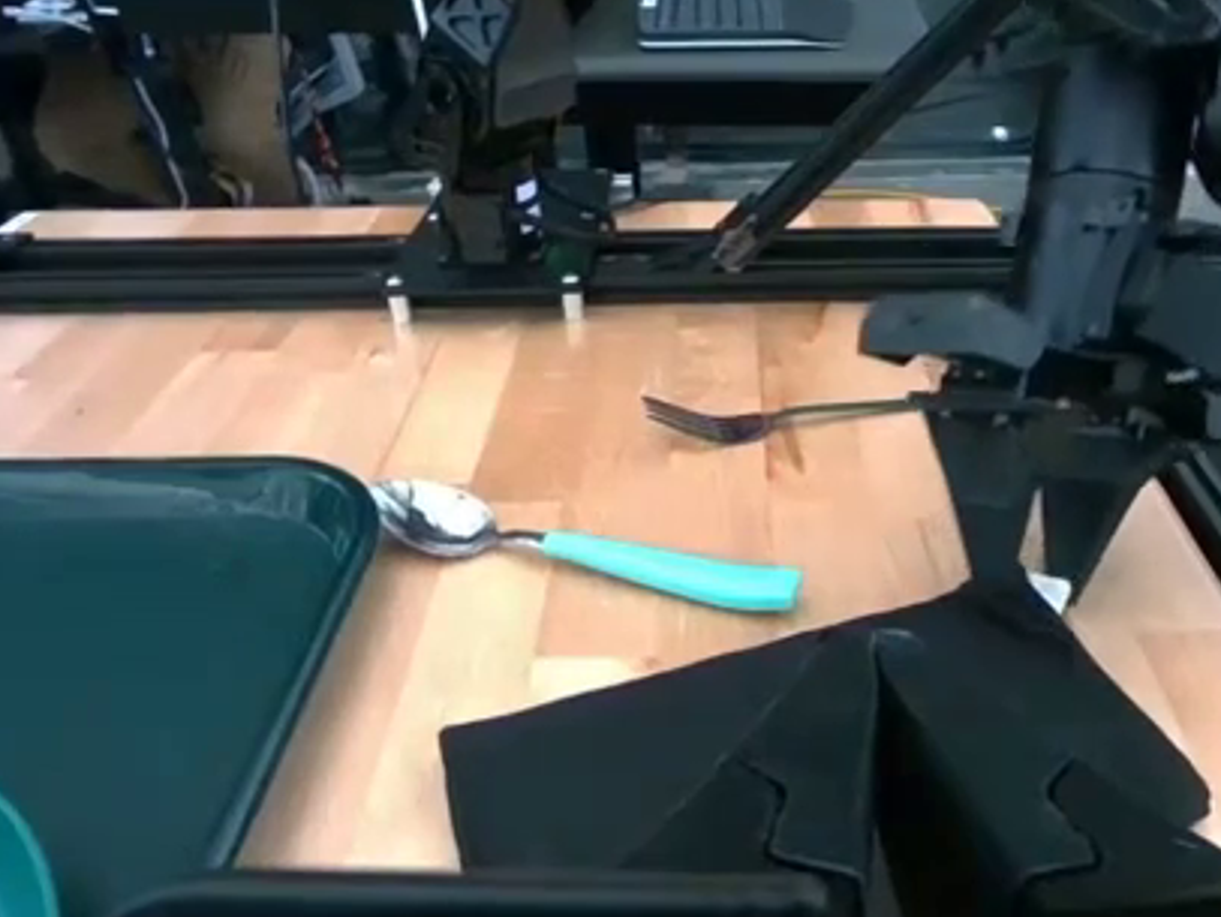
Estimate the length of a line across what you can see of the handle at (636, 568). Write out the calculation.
True size ≈ 10.9 cm
Edges: (546, 553), (795, 595)
Apparent size = √((795 - 546)² + (595 - 553)²) = 253 px
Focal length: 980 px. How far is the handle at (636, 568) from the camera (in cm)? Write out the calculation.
Distance from the camera = focal length · true size / apparent size = 980 · 10.9 / 253 = 42.2 cm
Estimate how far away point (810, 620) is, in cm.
39.2
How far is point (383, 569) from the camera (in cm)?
41.7
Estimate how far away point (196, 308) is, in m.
0.61
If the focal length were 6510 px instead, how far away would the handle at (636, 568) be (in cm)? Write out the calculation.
Distance from the camera = focal length · true size / apparent size = 6510 · 10.9 / 253 = 280.5 cm
